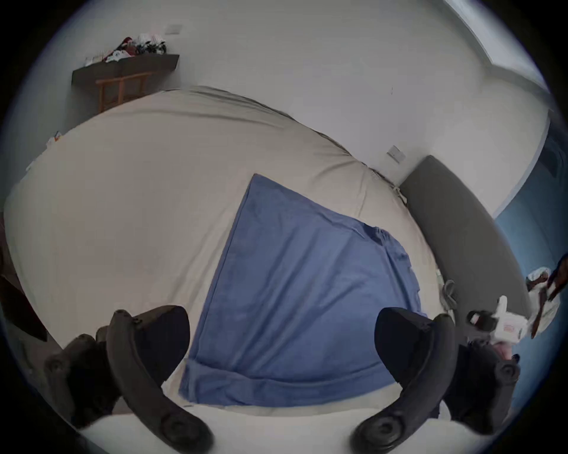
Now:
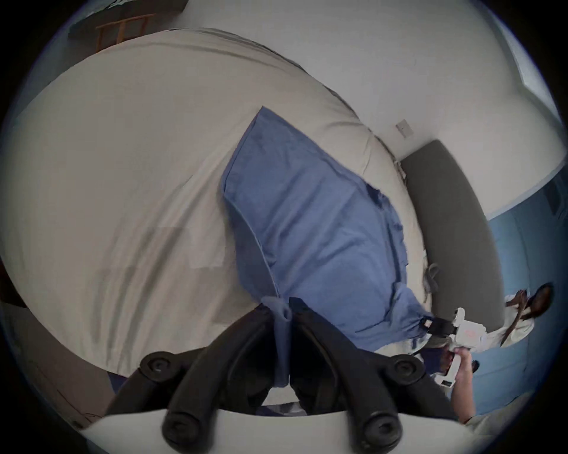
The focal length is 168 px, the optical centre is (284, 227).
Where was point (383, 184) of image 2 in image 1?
[381, 218]
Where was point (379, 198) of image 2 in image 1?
[377, 235]
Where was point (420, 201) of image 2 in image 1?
[425, 221]
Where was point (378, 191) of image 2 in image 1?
[376, 228]
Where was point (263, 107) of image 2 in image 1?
[255, 174]
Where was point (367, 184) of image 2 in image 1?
[364, 224]
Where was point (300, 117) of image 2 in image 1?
[290, 174]
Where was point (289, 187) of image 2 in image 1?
[284, 250]
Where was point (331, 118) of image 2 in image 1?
[322, 166]
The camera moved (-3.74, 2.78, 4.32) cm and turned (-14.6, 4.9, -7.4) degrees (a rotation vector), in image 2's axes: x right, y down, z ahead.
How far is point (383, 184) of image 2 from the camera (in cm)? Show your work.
In image 1: (381, 218)
Lens distortion: too large to triangulate
Estimated depth ≈ 64.6 cm
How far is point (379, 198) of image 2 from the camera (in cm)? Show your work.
In image 1: (377, 235)
Lens distortion: too large to triangulate
Estimated depth ≈ 49.7 cm
